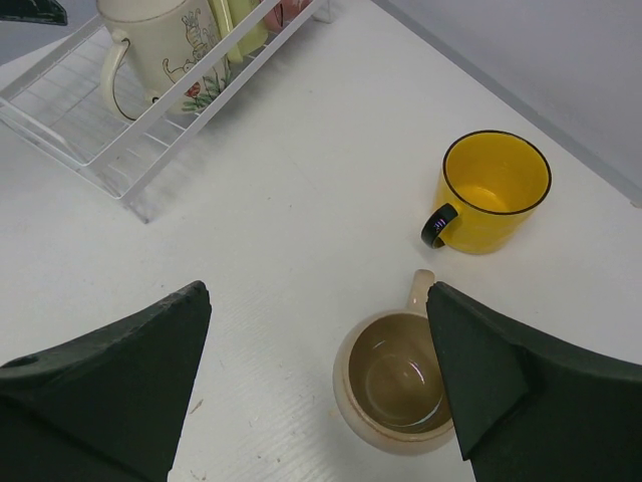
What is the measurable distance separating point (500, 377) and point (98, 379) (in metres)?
0.086

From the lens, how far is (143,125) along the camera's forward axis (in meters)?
0.370

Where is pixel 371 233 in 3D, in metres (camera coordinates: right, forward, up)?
(0.051, 0.407, 0.011)

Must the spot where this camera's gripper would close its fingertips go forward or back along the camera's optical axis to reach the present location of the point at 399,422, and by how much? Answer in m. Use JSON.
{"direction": "forward", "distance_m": 0.170}

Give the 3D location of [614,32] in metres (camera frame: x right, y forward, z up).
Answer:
(0.274, 0.363, 0.198)

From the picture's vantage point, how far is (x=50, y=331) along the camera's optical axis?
387 mm

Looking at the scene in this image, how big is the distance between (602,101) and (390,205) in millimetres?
246

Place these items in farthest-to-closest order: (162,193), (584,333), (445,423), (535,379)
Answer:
(162,193) → (584,333) → (445,423) → (535,379)

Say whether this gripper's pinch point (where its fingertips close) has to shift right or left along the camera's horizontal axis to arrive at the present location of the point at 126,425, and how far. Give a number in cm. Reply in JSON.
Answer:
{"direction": "left", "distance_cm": 4.2}

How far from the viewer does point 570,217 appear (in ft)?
1.304

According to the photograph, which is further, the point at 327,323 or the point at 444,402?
the point at 327,323

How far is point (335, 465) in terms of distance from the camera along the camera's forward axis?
31.4 cm

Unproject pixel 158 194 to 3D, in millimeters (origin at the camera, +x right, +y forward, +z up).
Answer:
(-190, 453, 58)

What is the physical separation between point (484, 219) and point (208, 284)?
0.267 metres

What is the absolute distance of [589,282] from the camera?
0.365 m

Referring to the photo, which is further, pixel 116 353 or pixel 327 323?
pixel 327 323

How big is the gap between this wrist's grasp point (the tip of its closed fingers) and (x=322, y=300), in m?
0.232

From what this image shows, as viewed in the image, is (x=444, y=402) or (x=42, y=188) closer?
(x=444, y=402)

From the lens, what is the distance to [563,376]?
0.067m

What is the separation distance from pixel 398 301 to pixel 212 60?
308mm

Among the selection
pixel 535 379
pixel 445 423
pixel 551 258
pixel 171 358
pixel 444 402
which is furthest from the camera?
pixel 551 258

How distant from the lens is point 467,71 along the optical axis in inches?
20.50

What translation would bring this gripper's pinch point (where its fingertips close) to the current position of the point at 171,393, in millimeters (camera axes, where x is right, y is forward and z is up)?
(-42, -39, -25)

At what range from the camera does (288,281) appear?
39.0 centimetres

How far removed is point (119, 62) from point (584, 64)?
47.1cm

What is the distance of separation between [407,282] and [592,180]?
9.29 inches

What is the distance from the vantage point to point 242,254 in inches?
16.07
